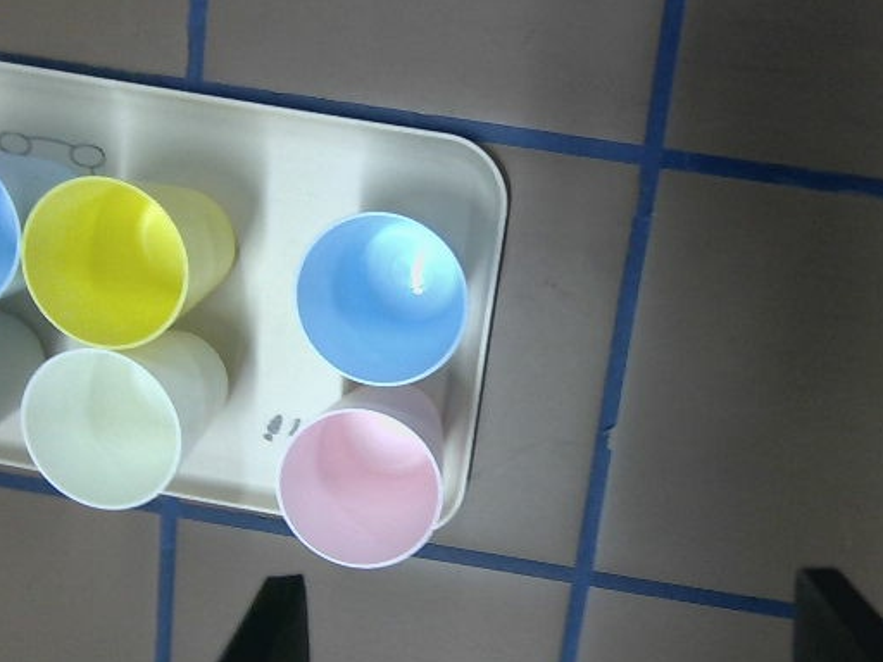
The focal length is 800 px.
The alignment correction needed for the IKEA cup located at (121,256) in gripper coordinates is 0.19 meters to the left and 0.05 meters up.
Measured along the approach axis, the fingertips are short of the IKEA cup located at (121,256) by 0.24 meters.
